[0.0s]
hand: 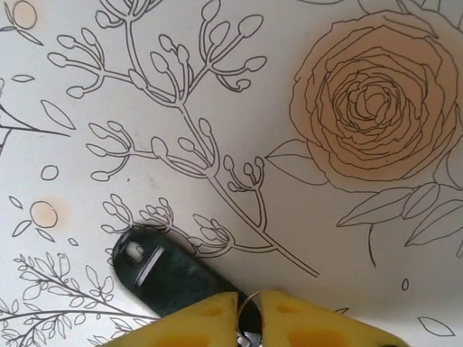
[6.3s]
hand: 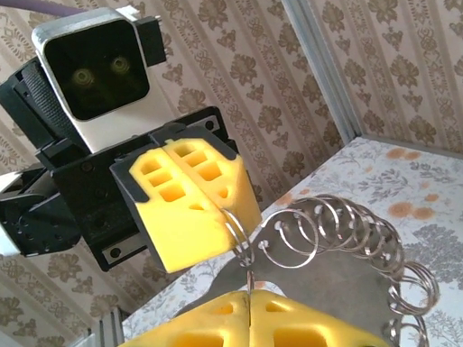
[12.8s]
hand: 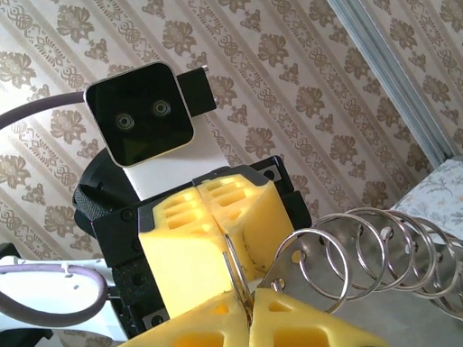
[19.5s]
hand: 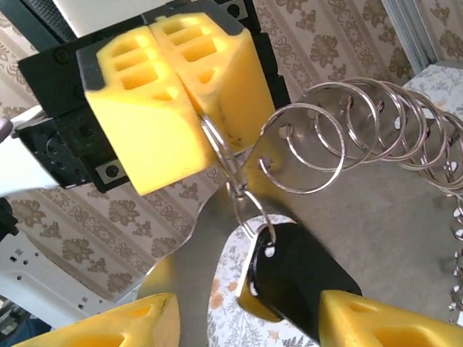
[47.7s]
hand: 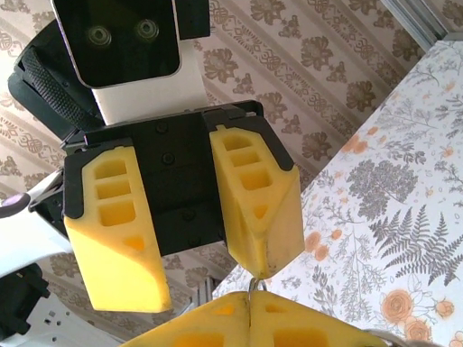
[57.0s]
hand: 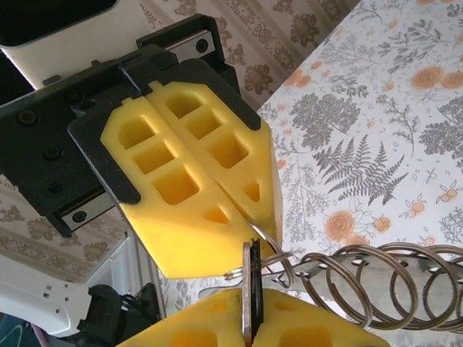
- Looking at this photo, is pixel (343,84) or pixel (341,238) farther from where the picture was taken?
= pixel (343,84)
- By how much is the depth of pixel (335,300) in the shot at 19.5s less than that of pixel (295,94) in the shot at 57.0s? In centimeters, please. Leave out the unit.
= 59.0
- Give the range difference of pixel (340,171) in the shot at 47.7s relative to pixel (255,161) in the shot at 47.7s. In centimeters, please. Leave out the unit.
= 53.5
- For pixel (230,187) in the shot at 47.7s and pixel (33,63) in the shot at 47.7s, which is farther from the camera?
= pixel (33,63) in the shot at 47.7s
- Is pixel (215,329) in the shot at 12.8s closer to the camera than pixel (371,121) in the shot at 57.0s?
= Yep.
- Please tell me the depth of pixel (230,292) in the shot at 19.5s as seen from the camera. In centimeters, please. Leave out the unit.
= 62.6
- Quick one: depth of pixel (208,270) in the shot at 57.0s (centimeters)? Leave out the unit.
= 10.2
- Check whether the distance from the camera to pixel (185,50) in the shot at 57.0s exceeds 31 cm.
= Nope.
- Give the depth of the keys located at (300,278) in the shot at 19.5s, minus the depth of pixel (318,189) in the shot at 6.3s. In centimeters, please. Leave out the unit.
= -69.7
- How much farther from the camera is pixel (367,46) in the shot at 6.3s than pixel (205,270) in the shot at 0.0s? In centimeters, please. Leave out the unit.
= 62.1
